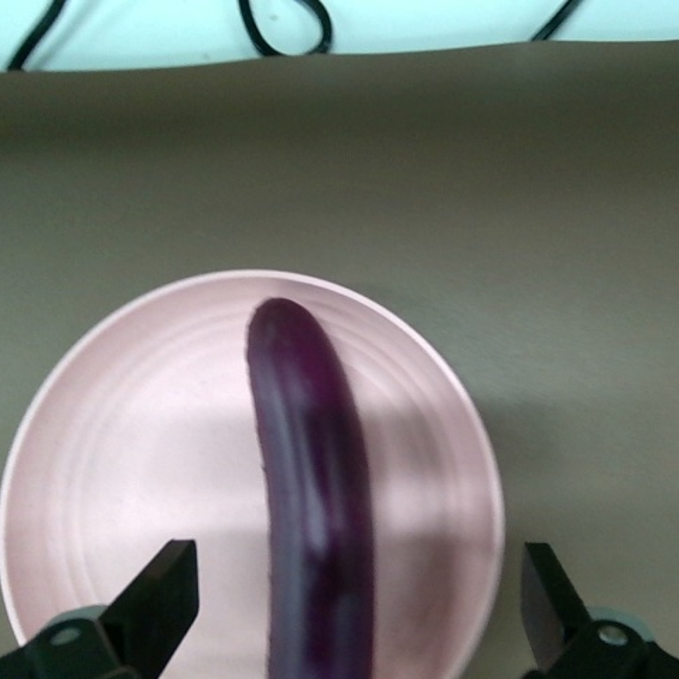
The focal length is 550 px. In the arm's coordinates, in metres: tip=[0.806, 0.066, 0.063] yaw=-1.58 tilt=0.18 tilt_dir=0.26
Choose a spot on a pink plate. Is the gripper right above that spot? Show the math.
Pink plate: pixel (135, 451)
Spot straight below the gripper: (368, 534)
Error right in the picture ≈ -0.106 m
Error up in the picture ≈ 0.024 m
Picture right, in the arm's axes = (cos(yaw), sin(yaw)) = (cos(-1.58), sin(-1.58)) = (-0.009, -1.000)
Picture up, in the arm's axes = (-sin(yaw), cos(yaw)) = (1.000, -0.009)
Move = error right * picture right + error up * picture up = -0.106 * (-0.009, -1.000) + 0.024 * (1.000, -0.009) = (0.025, 0.106) m
Goal = tip + move = (0.806, 0.066) + (0.025, 0.106) = (0.831, 0.172) m
Distance to move = sqrt(0.025^2 + 0.106^2) = 0.109 m
Lined up (within 0.02 m)? 0.109 >= 0.02, so no
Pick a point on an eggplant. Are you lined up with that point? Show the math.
Eggplant: pixel (309, 423)
Spot straight below the gripper: (368, 534)
Error right in the picture ≈ -0.018 m
Error up in the picture ≈ 0.038 m
Picture right, in the arm's axes = (cos(yaw), sin(yaw)) = (cos(-1.58), sin(-1.58)) = (-0.009, -1.000)
Picture up, in the arm's axes = (-sin(yaw), cos(yaw)) = (1.000, -0.009)
Move = error right * picture right + error up * picture up = -0.018 * (-0.009, -1.000) + 0.038 * (1.000, -0.009) = (0.038, 0.018) m
Goal = tip + move = (0.806, 0.066) + (0.038, 0.018) = (0.844, 0.084) m
Distance to move = sqrt(0.038^2 + 0.018^2) = 0.042 m
Lined up (within 0.02 m)? 0.042 >= 0.02, so no
